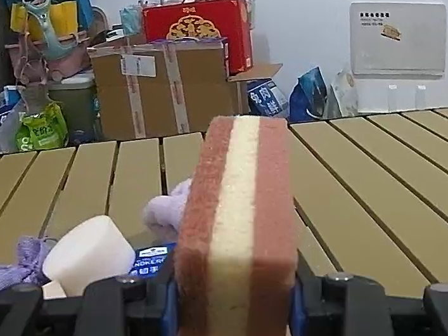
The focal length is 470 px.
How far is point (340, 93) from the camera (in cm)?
194.8
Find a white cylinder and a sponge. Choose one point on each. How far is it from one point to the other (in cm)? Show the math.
White cylinder: at (90, 248), depth ≈ 29.1 cm
Sponge: at (236, 257), depth ≈ 11.1 cm
Difference in the image plane ≈ 10.3 cm
Depth difference = 29.1 - 11.1 = 18.0 cm
Distance = √(difference in the image plane² + depth difference²) = √(10.3² + 18.0²) = 20.7 cm
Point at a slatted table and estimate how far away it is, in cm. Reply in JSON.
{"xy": [429, 162], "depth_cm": 51.0}
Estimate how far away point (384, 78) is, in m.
2.074
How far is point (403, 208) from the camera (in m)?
0.414
